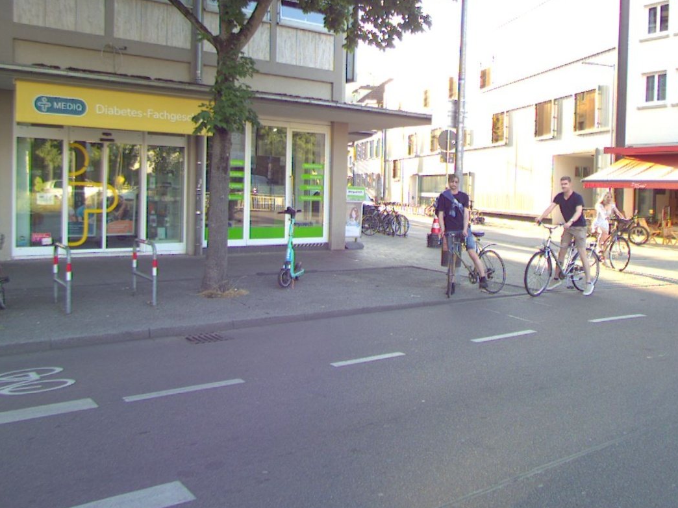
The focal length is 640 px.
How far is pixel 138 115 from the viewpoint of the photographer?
11257mm

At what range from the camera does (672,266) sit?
13.8 meters

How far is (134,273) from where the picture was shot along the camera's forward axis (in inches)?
429

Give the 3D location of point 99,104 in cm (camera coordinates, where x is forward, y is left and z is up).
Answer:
(1086, 407, 244)

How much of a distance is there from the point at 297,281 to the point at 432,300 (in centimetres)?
245

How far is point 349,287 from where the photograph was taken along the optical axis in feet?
33.4

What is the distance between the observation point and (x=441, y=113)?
11017 millimetres

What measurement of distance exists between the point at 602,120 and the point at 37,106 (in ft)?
84.6

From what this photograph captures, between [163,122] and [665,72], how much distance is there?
76.3ft

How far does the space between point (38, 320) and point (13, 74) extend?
15.6ft

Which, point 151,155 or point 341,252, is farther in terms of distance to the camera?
point 341,252

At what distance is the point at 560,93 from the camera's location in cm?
3254

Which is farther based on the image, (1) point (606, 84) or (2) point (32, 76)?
(1) point (606, 84)

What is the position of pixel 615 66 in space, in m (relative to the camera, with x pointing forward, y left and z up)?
(27.68, -12.24, 7.98)

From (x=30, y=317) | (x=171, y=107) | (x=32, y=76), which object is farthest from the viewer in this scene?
(x=171, y=107)

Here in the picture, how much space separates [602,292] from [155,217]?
9629mm

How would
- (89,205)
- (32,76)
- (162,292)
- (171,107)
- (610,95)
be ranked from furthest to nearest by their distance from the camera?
1. (610,95)
2. (89,205)
3. (171,107)
4. (32,76)
5. (162,292)

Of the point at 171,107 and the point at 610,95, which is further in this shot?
the point at 610,95

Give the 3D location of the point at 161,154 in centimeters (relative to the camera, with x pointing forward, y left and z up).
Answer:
(1453, 401, 217)

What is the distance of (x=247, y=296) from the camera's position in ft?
30.0

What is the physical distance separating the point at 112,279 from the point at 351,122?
317 inches

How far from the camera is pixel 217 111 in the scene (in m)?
8.68

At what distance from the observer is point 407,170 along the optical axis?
58.4 metres
